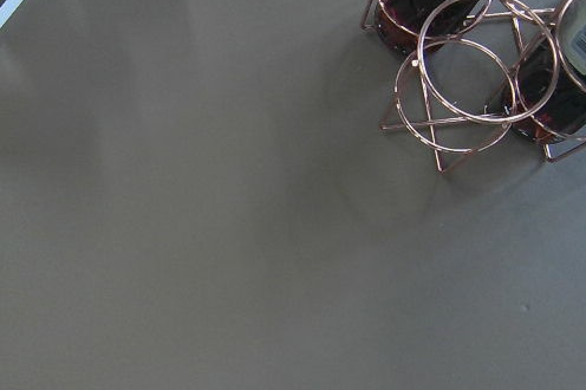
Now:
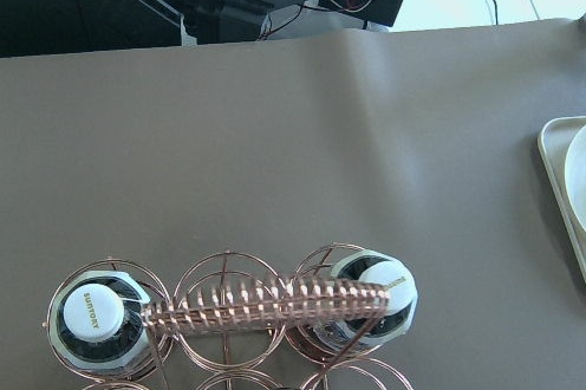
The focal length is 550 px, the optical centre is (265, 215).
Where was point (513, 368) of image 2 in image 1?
out of view
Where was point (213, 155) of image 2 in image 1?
out of view
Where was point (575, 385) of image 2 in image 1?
out of view
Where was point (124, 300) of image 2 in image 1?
out of view
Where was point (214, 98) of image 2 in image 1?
out of view
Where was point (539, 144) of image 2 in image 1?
out of view
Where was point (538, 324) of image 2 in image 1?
out of view
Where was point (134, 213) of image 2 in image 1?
out of view
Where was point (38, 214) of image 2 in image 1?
out of view
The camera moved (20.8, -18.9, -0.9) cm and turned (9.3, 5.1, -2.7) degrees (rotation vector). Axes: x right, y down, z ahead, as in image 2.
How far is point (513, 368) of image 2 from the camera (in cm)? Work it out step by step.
Match in image 1: out of view, so can't triangulate
Depth ≈ 52.8 cm
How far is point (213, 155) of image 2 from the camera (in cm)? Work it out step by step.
Match in image 1: out of view, so can't triangulate
Depth ≈ 57.2 cm
